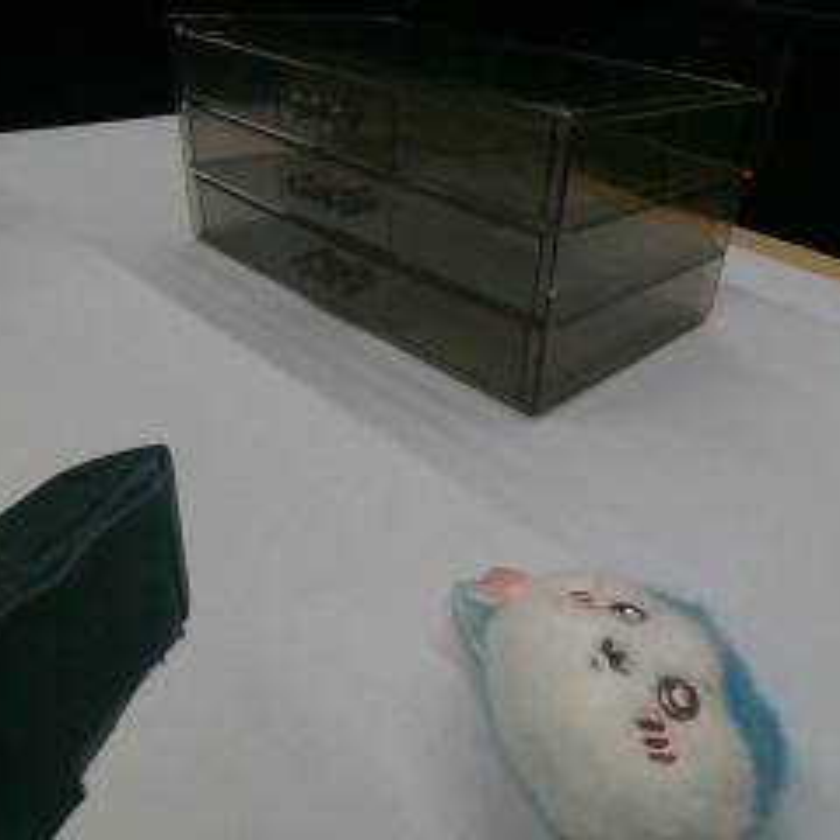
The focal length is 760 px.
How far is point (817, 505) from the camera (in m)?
0.24
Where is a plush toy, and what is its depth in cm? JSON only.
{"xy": [624, 712], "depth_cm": 13.3}
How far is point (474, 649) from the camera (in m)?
0.18
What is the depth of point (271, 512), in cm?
22.4
